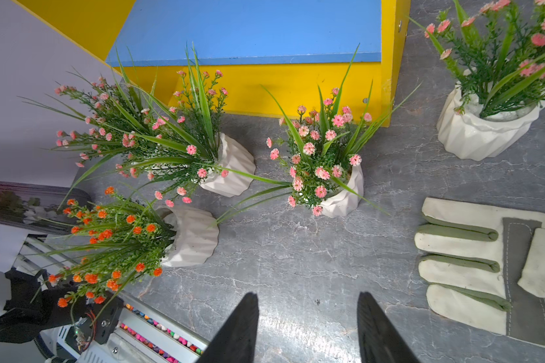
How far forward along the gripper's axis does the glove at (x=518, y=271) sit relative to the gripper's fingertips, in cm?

Along the gripper's pointing direction, the glove at (x=518, y=271) lies ahead of the fingertips by 11.8 cm.

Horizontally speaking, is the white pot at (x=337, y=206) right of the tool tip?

Yep.

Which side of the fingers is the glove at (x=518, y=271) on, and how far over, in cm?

Lining my fingers up with the glove at (x=518, y=271) takes a sideways move of 23.8 cm to the right.

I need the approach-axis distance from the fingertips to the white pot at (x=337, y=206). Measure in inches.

The white pot at (x=337, y=206) lies ahead of the gripper tips, along the gripper axis, by 6.8 in.

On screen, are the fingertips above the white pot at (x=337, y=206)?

Nope.

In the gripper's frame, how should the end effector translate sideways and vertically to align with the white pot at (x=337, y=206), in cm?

The sideways and vertical offset from the gripper's axis to the white pot at (x=337, y=206) is 3.9 cm to the right and 6.3 cm down.

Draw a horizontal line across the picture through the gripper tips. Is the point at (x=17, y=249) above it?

Yep.

